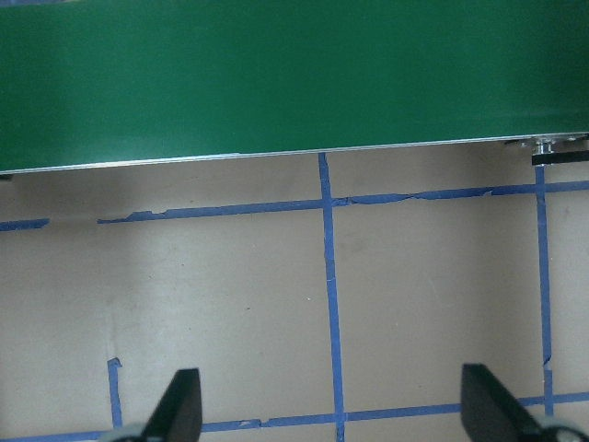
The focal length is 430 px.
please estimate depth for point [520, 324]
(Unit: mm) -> about 480 mm
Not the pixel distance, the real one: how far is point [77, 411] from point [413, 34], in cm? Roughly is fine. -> about 53 cm
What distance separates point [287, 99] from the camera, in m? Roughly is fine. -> about 0.39 m
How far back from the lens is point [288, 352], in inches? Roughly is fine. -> about 19 in
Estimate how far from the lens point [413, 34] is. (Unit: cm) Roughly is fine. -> about 39 cm
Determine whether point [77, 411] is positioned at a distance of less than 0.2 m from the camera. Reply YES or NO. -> NO
